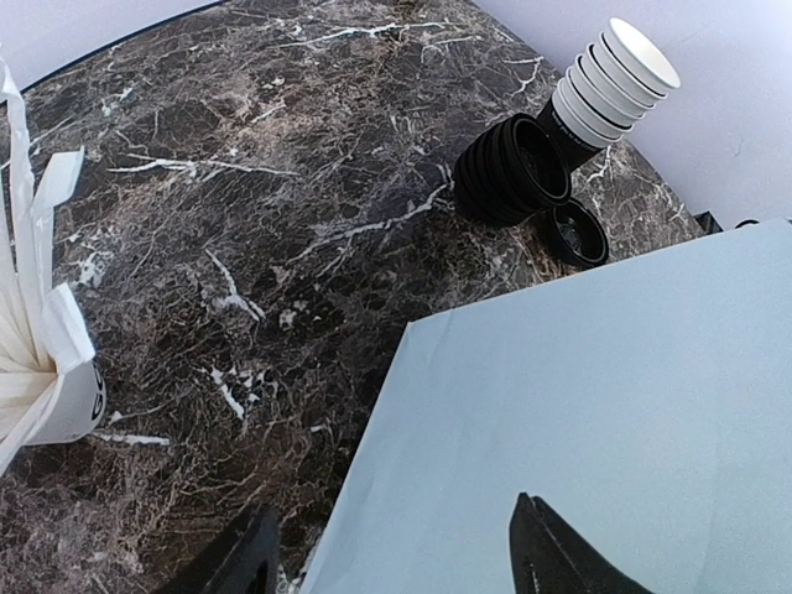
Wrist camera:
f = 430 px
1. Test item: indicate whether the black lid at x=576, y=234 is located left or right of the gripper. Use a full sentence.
Horizontally, the black lid at x=576, y=234 is offset from the gripper to the right.
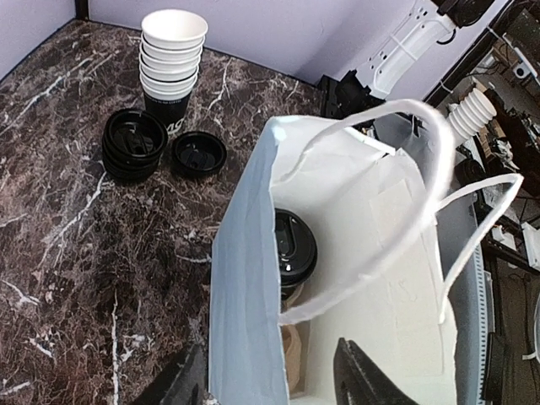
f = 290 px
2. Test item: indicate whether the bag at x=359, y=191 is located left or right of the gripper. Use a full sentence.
Horizontally, the bag at x=359, y=191 is offset from the gripper to the right.
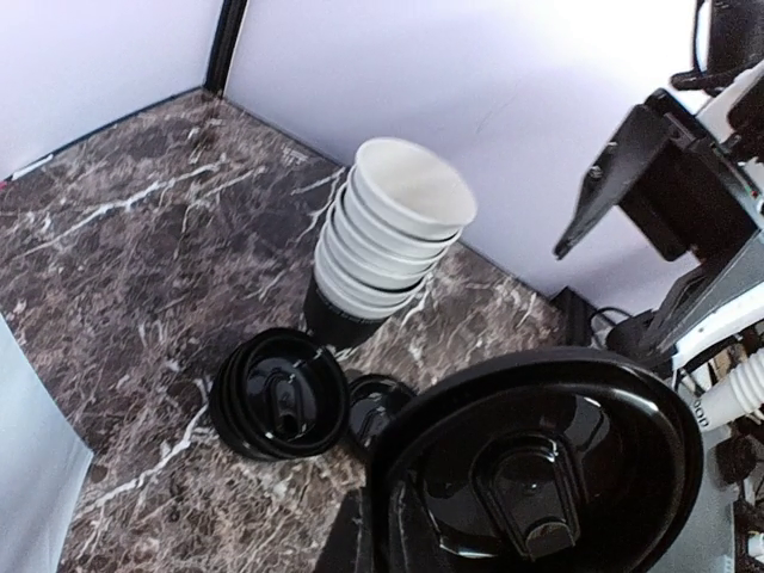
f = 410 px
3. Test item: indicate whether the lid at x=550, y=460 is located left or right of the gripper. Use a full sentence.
Horizontally, the lid at x=550, y=460 is offset from the gripper to the right.
